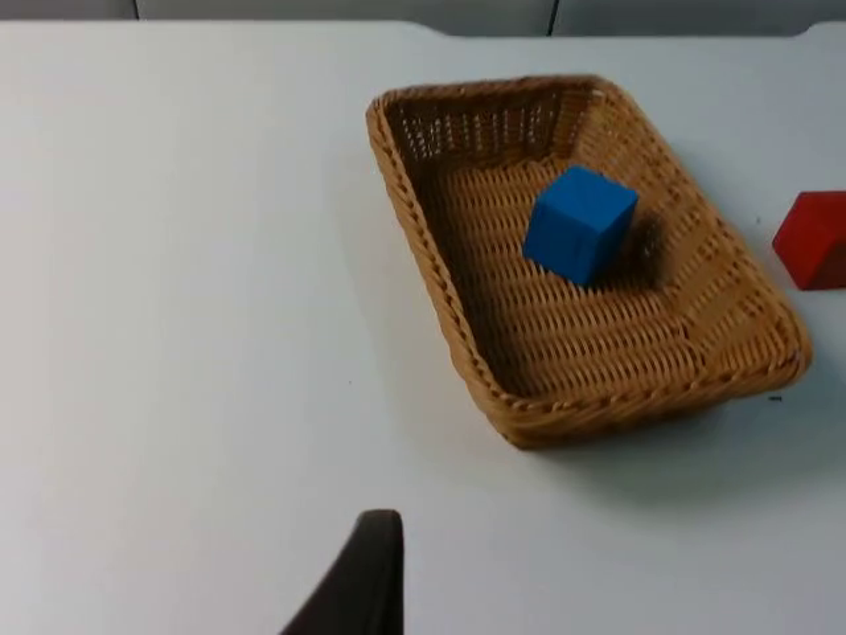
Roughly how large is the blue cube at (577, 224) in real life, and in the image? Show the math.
True span ≈ 6.8 cm
Opposite edges: (555, 271), (601, 176)
Span in pixels = sqrt((601 - 555)^2 + (271 - 176)^2) = 106 px
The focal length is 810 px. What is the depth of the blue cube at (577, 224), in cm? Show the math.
Distance from the camera = focal length * true span / span in pixels = 810 * 6.8 / 106 = 52.0 cm
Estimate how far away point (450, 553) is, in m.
0.423
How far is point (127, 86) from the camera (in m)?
0.667
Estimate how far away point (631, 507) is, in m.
0.449
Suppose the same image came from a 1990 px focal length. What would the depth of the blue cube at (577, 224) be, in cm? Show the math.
Distance from the camera = focal length * true span / span in pixels = 1990 * 6.8 / 106 = 127.7 cm
